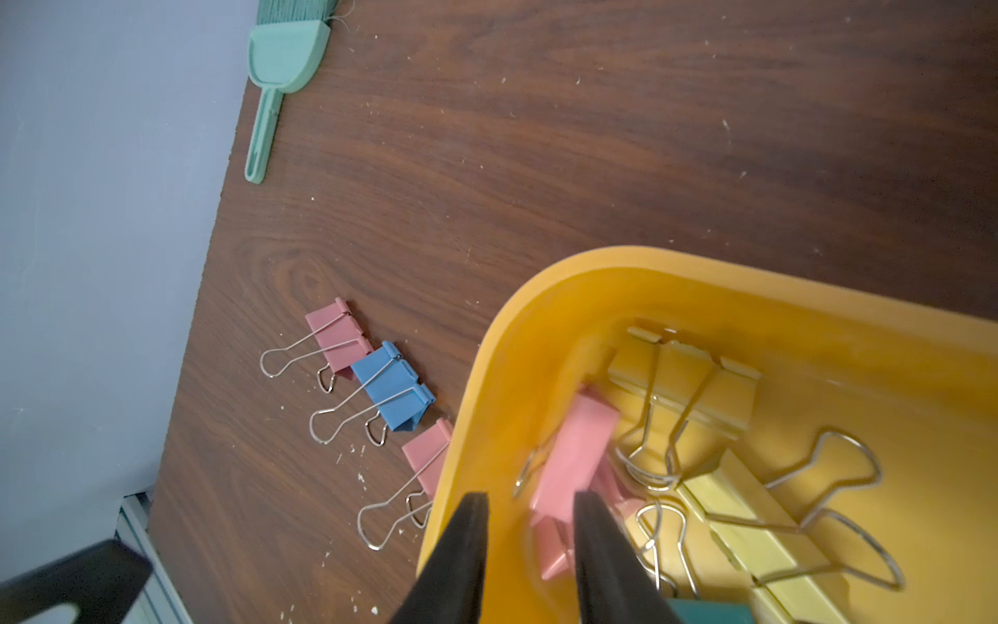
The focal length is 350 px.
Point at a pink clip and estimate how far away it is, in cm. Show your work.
Location: (587, 427)
Edge pixels: (550, 516), (600, 397)
Size in pixels = sqrt((600 - 550)**2 + (516 - 397)**2) = 129 px
Real size ~ 5.2 cm
Distance from the camera = focal length * real size / size in pixels = 350 * 5.2 / 129 = 14.1 cm
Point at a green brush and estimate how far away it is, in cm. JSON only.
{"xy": [289, 37], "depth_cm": 32.2}
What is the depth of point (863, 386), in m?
0.12
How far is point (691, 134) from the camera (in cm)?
15.8
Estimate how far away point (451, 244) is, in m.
0.22
